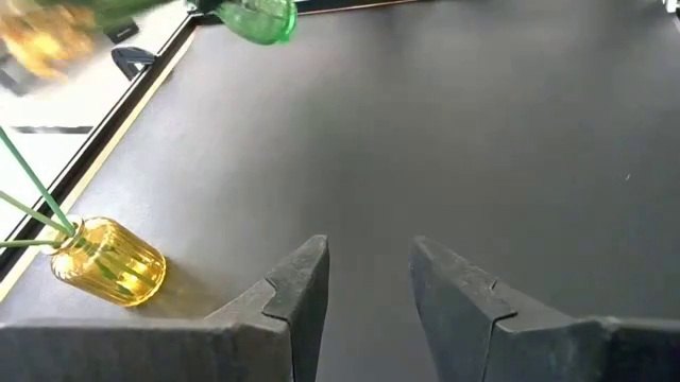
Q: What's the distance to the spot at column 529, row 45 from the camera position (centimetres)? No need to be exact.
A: 42
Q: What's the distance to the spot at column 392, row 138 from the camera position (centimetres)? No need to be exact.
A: 38
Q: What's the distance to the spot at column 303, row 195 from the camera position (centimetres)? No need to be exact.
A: 36
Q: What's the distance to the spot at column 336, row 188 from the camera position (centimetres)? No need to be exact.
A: 36
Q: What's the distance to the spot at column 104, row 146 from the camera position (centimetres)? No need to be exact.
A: 50
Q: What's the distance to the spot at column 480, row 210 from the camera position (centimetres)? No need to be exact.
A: 31
